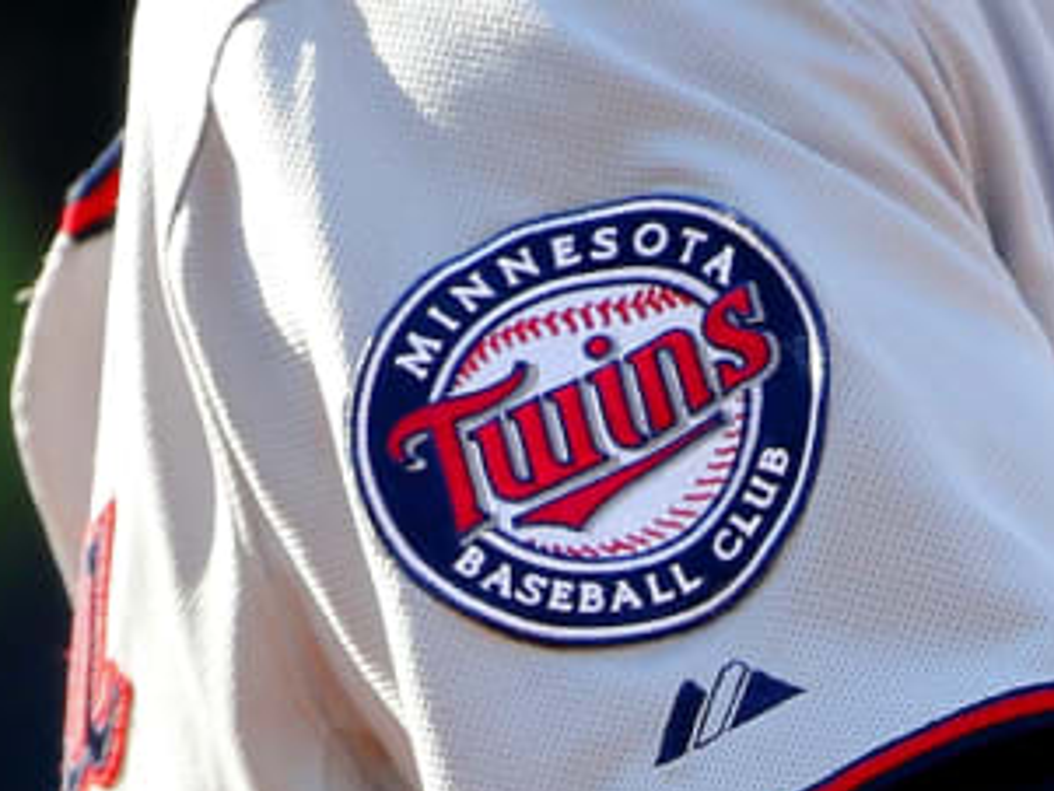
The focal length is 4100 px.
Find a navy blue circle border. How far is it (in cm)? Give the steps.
Pixel: (754, 551)
Opposite edges: (372, 519), (824, 334)
Apparent size = √((824 - 372)² + (519 - 334)²) = 488 px
Physical size ≈ 9.4 cm
Distance from the camera = focal length · physical size / apparent size = 4100 · 9.4 / 488 = 79.0 cm
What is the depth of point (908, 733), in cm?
75.4
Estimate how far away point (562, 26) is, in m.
0.821
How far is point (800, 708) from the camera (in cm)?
76.8
